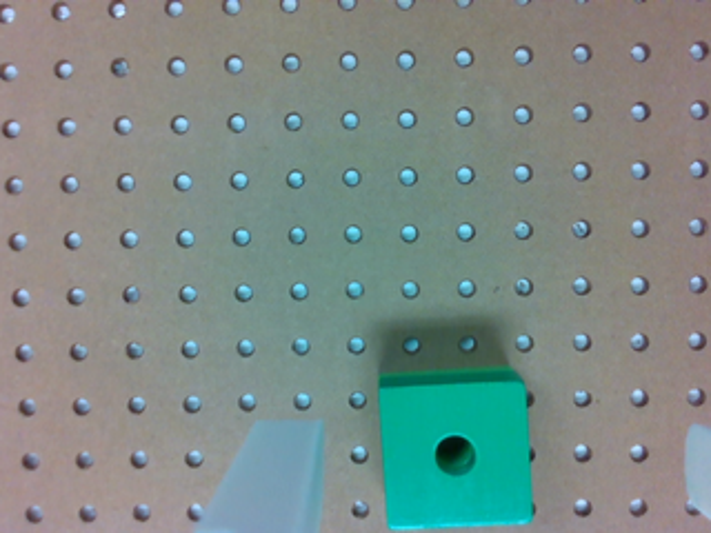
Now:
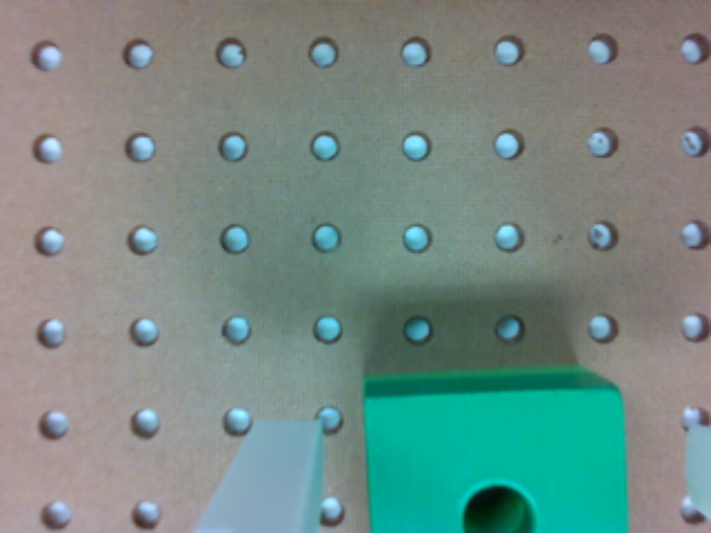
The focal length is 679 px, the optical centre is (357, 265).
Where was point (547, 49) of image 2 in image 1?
[488, 174]
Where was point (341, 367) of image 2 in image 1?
[364, 368]
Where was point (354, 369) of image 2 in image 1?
[372, 369]
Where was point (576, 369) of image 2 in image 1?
[506, 368]
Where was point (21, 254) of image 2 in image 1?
[171, 302]
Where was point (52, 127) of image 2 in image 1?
[188, 225]
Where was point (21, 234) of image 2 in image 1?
[171, 290]
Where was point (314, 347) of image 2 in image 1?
[348, 356]
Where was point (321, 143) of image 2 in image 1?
[350, 231]
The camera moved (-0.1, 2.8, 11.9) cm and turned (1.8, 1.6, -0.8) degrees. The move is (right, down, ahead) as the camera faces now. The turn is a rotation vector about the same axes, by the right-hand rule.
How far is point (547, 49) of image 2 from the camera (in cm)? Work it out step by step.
Match in image 1: (488, 174)
Lens distortion: small
Without the rotation = (488, 174) rotated by (-1.8, -1.6, 0.8) degrees = (469, 198)
Shift in y = 198 − 49 = 149 px
Pixels from centre = 198 − 265 = -67 px
Depth = (focal length × move down − pixels from centre × move ahead) / shift = (679 × 2.8 − (-67) × 11.9) / 149 = (1901.2 − (-797.3)) / 149 = 2698.5 / 149 = 18.1 cm
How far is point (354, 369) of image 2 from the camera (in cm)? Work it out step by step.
Match in image 1: (372, 369)
Lens distortion: small
Without the rotation = (372, 369) rotated by (-1.8, -1.6, 0.8) degrees = (351, 391)
Shift in y = 391 − 369 = 22 px
Pixels from centre = 391 − 265 = 126 px
Depth = (focal length × move down − pixels from centre × move ahead) / shift = (679 × 2.8 − 126 × 11.9) / 22 = (1901.2 − 1499.4) / 22 = 401.8 / 22 = 18.3 cm
